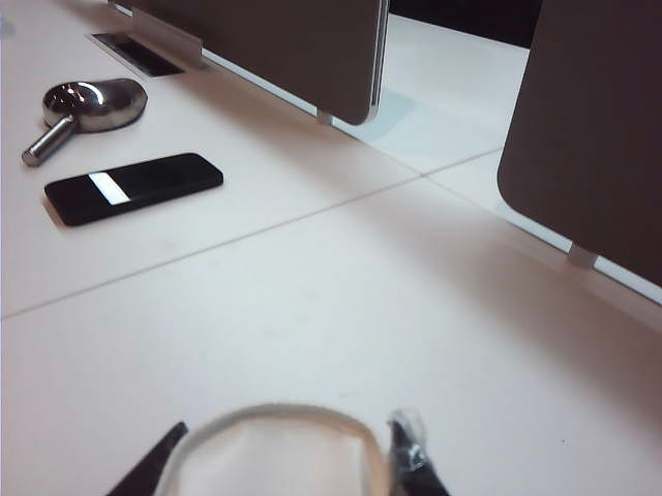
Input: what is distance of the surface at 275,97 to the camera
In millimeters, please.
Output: 761 mm
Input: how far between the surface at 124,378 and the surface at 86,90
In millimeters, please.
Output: 474 mm
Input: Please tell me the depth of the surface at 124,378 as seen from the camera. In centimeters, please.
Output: 31 cm
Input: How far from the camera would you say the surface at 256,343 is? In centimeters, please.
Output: 33 cm
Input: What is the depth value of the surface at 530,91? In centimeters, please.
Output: 41 cm
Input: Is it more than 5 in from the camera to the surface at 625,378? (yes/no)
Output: yes
